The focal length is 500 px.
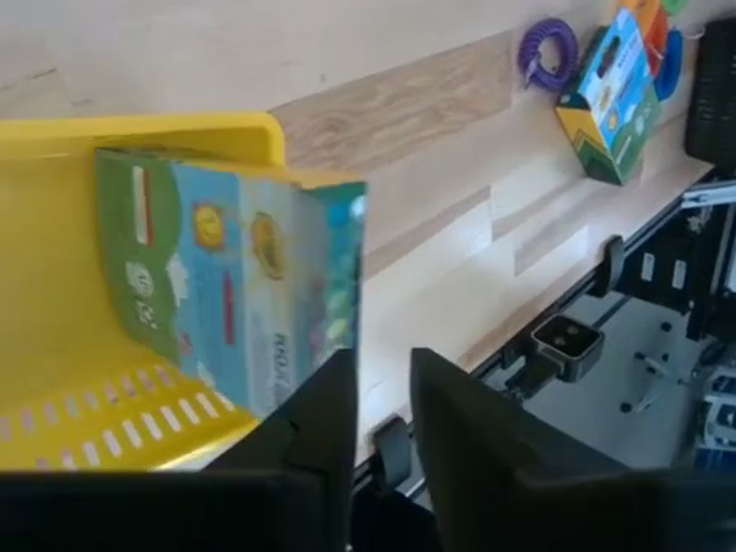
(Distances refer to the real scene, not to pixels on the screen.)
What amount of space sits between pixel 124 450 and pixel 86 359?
0.04m

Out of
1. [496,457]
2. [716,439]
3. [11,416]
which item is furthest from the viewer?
[716,439]

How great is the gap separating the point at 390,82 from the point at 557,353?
25.4 centimetres

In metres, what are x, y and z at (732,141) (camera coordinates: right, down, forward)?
(0.357, -0.132, 0.504)

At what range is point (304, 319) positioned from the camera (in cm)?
11.4

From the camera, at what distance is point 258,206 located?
116 millimetres

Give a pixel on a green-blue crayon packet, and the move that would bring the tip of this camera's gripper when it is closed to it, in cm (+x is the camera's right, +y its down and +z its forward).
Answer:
[238, 284], offset (-3.8, -1.8, 1.8)

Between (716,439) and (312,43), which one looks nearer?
(312,43)

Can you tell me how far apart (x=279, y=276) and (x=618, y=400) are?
3.75 metres

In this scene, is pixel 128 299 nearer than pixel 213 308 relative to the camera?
No

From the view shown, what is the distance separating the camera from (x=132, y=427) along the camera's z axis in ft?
0.57

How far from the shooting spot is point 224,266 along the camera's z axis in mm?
129

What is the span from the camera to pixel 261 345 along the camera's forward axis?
0.419 feet

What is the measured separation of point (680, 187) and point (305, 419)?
2.087 ft

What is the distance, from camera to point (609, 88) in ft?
1.15

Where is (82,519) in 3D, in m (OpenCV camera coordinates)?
(-0.020, 0.017, 0.034)

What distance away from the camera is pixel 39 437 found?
16.8 centimetres

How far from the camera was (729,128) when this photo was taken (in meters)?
0.50
